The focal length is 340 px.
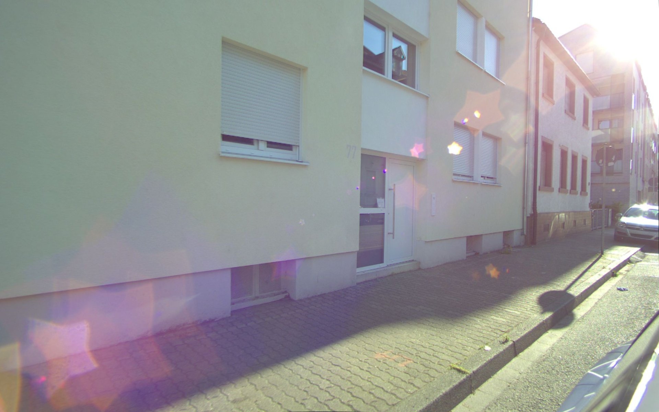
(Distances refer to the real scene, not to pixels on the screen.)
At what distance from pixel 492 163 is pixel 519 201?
6.86 feet

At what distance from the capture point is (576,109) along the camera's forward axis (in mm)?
14888

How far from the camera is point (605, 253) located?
930cm

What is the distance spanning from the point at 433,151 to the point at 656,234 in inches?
457

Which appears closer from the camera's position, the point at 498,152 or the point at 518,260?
the point at 518,260

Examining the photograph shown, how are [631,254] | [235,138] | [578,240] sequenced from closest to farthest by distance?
[235,138], [631,254], [578,240]

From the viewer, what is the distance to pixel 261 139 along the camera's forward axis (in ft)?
14.2

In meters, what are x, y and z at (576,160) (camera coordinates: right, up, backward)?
(11.51, 1.81, -15.58)

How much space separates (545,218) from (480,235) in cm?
454

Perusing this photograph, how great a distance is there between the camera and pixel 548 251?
947 cm

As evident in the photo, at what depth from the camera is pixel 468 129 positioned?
8.34m

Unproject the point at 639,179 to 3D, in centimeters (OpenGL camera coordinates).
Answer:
(2962, 204, -3212)

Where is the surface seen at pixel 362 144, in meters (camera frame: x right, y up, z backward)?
(0.62, 0.91, -5.61)

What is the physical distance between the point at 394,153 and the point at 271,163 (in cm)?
292

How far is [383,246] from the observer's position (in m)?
6.33

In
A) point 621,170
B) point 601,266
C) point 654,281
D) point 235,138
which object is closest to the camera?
point 235,138

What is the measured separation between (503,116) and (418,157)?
13.9ft

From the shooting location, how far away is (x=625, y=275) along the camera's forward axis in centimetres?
725

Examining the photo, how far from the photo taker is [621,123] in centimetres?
3444

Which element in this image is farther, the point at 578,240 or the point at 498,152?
the point at 578,240

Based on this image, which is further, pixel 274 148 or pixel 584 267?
pixel 584 267

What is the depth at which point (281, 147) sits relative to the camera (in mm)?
4736

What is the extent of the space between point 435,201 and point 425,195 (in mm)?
254
